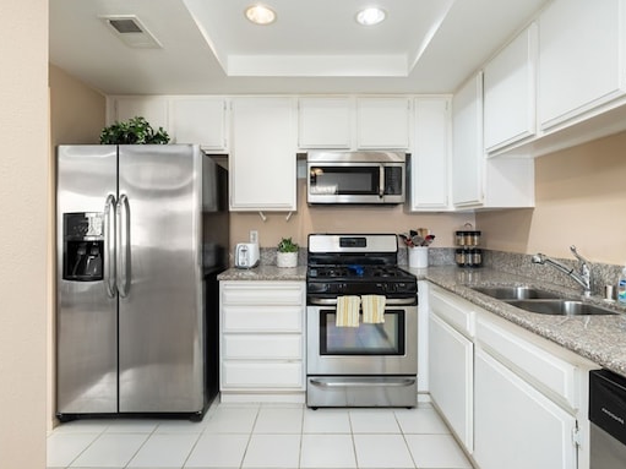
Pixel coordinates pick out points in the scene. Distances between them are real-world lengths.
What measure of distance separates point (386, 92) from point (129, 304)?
242 cm

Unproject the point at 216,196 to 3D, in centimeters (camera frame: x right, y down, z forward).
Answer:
(-72, -28, 264)

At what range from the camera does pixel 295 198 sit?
2.88 m

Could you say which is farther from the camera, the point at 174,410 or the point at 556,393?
the point at 174,410

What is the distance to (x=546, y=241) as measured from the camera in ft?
7.17

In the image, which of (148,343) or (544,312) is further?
(148,343)

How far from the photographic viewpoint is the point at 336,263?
2.99 metres

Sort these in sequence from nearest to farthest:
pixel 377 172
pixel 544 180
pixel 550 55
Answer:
pixel 550 55 → pixel 544 180 → pixel 377 172

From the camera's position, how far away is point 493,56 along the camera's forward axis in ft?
7.06

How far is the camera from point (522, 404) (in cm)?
132

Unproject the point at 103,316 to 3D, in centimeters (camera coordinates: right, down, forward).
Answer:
(-133, 52, 227)

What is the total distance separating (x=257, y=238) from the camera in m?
3.11

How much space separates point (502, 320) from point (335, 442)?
1244mm

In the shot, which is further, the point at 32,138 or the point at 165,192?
the point at 165,192

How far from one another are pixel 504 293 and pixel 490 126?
1027 mm

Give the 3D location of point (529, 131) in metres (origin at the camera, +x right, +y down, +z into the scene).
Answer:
(1.10, -0.52, 1.78)

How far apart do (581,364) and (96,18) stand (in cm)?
254

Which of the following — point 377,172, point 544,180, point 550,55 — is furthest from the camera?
point 377,172

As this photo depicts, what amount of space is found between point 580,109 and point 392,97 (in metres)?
1.59

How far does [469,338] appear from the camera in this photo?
1.83 metres

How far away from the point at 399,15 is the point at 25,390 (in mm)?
2346

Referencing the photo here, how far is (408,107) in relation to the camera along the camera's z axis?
2851 mm

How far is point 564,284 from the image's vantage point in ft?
6.57
